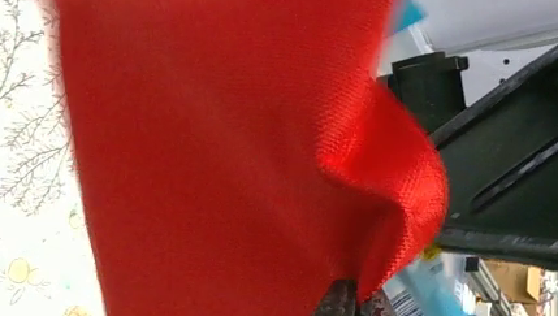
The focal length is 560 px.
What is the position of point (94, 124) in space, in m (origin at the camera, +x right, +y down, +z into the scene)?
(-0.049, -0.008, 0.161)

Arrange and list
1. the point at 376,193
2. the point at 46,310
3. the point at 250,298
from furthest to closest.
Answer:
1. the point at 46,310
2. the point at 250,298
3. the point at 376,193

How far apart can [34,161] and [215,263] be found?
0.685ft

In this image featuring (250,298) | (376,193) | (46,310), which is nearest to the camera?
(376,193)

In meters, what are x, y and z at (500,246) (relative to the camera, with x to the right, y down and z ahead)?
(0.063, 0.025, 0.152)

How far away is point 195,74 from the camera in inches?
5.76

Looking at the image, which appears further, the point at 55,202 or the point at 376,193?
the point at 55,202

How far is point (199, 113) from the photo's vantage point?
147 mm

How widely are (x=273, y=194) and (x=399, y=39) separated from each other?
0.718 meters

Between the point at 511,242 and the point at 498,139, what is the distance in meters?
0.031

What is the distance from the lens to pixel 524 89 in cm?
16.1

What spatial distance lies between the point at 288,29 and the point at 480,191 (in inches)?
2.83

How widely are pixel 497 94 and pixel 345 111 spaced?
59 millimetres

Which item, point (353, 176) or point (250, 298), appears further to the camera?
point (250, 298)

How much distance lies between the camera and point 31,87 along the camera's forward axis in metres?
0.335

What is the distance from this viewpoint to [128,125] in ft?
0.516

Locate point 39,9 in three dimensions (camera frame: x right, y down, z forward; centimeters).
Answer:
(-13.1, -8.1, 34.7)

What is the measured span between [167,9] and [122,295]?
81 millimetres

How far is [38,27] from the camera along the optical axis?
344mm

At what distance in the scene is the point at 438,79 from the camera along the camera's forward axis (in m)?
0.531

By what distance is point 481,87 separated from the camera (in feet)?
1.707

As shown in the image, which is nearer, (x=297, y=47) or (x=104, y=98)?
(x=297, y=47)

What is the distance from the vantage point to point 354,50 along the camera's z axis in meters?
0.127
